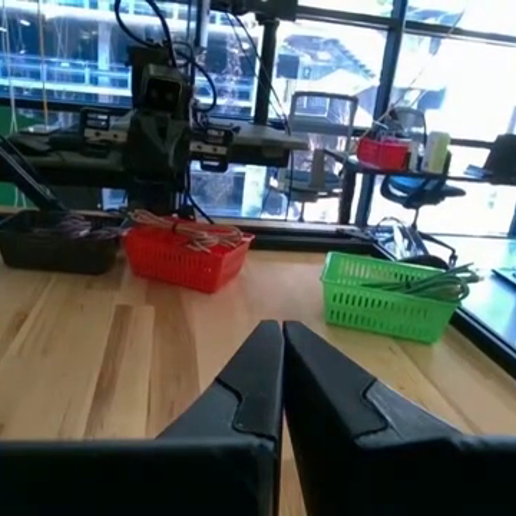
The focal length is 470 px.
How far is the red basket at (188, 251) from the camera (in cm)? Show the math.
Physical size ≈ 15.9 cm
Edge pixels: (124, 242), (242, 264)
Size in the image = √((242 − 124)² + (264 − 242)²) = 120 px
Distance from the camera = focal length × physical size ÷ size in the image = 470 × 15.9 ÷ 120 = 62.3 cm
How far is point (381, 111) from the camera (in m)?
3.620
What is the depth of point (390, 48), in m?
3.511
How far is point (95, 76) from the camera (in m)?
3.247
